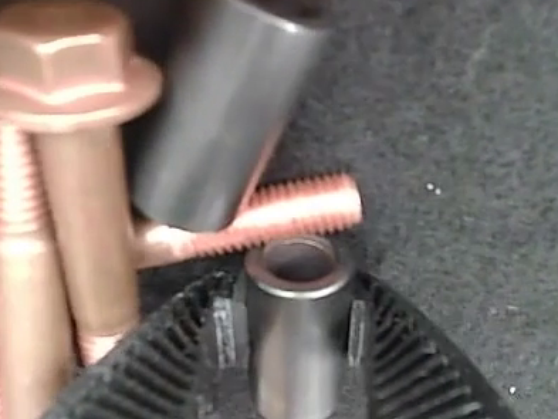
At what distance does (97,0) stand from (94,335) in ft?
0.197

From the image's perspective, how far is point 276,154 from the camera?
0.122m

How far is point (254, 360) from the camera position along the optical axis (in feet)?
0.423

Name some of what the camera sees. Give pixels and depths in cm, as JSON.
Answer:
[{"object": "small dark sleeve", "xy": [301, 334], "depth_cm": 12.0}]

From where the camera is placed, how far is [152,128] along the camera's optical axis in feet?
0.351

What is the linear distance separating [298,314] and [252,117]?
3.8 cm

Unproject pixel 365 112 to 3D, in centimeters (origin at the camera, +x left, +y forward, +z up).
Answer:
(-1.6, 11.6, 1.8)

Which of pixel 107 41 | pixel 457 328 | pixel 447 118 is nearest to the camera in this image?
pixel 107 41

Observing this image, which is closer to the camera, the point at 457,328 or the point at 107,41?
the point at 107,41

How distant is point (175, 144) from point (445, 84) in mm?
48

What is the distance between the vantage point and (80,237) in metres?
0.110

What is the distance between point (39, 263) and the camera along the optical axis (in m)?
0.113

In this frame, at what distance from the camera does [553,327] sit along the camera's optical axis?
0.483 feet

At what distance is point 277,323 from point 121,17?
5.9 centimetres

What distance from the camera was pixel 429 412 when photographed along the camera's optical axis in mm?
92

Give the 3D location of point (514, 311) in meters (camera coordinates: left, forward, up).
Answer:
(-0.053, 0.145, -0.023)

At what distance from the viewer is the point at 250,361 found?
0.131m
